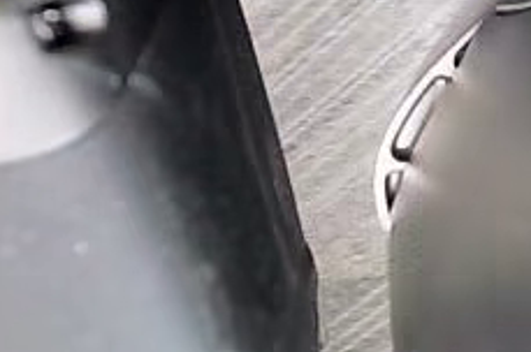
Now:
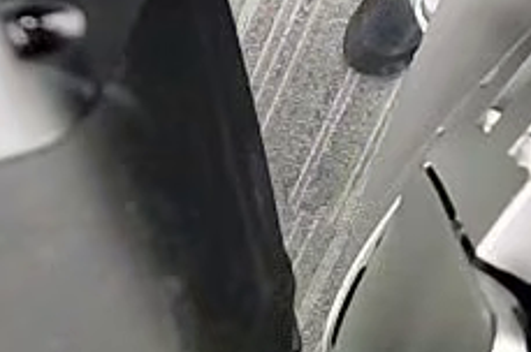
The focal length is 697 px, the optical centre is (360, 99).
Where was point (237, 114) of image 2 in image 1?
on the gripper
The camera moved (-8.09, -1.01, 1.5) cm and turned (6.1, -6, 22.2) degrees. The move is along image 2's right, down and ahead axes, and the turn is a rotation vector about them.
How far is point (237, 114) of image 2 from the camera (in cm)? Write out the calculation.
In image 1: it moves with the camera, so can't triangulate
Depth by eye ~ 6.6 cm
